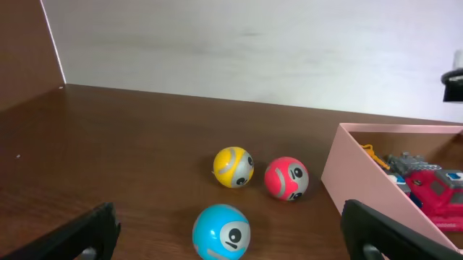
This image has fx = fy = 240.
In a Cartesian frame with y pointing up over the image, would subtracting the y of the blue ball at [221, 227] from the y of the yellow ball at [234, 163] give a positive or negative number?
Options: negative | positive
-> positive
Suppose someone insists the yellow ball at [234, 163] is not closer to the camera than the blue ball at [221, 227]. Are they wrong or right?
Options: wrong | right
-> right
